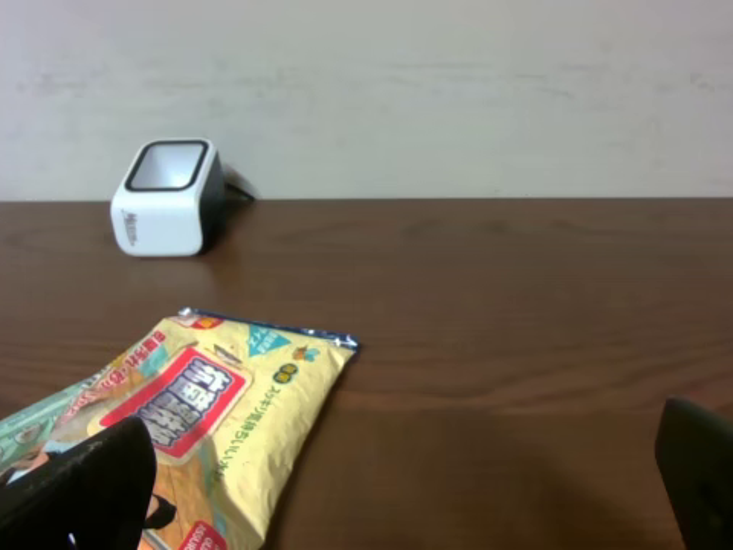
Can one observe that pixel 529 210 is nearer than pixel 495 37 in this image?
No

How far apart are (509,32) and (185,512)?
1.693 feet

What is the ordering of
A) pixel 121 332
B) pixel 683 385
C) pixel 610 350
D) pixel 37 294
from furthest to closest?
pixel 37 294, pixel 121 332, pixel 610 350, pixel 683 385

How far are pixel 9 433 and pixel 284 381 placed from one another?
146 mm

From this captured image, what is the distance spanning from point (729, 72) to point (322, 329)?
1.696 feet

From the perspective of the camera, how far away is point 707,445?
0.08 m

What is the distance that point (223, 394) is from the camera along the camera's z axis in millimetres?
290

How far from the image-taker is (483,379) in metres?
0.34

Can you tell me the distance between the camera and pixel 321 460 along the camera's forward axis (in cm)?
28.7

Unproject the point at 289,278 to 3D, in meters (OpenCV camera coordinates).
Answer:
(-0.070, 0.003, 0.461)

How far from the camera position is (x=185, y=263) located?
1.626ft

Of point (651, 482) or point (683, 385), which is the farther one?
point (683, 385)

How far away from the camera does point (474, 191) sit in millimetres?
603

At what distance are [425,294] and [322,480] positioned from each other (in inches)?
7.77

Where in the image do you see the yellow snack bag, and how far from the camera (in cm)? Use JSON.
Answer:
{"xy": [216, 413], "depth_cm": 27.8}

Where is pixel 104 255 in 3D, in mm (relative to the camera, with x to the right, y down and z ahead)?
(-265, -19, 515)

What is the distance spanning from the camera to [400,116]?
1.844 ft

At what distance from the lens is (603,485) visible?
0.26m
